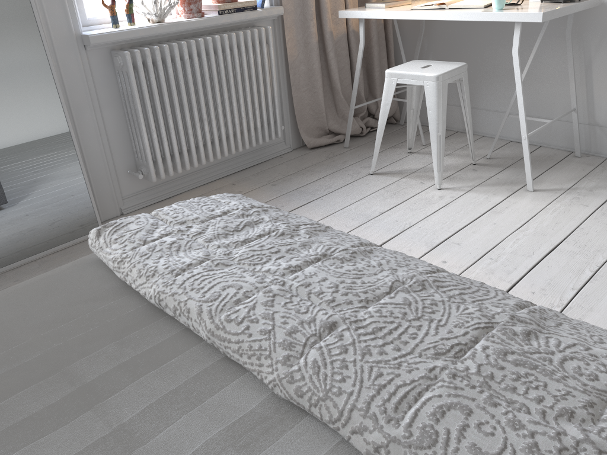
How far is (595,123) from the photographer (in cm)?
273

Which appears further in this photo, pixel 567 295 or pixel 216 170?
pixel 216 170

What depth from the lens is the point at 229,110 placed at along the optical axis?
267 centimetres

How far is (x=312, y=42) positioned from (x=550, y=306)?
1947 mm

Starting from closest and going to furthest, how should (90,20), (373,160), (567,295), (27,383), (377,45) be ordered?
(27,383) < (567,295) < (90,20) < (373,160) < (377,45)

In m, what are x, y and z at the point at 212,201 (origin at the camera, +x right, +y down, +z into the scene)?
(-0.19, -0.05, 1.11)

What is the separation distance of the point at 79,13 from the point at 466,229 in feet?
6.16

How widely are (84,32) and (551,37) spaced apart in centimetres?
228

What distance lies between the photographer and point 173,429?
0.60 metres

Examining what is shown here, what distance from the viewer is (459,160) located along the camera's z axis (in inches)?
112

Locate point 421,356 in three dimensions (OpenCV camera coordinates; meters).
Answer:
(0.14, 0.15, 0.61)

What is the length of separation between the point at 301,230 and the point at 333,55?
89.1 inches

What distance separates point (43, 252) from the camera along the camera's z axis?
7.24ft

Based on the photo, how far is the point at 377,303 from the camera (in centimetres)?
71

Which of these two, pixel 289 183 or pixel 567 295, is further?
pixel 289 183

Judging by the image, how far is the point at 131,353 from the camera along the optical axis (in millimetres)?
736

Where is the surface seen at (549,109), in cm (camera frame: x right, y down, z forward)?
(134, -64, 287)

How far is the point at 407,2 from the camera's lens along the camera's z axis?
2.82m

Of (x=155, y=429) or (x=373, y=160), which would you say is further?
(x=373, y=160)

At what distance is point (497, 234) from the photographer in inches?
82.4

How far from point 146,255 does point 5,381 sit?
281 millimetres

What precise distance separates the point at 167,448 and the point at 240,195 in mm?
686

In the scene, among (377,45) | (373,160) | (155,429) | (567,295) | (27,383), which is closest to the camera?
(155,429)
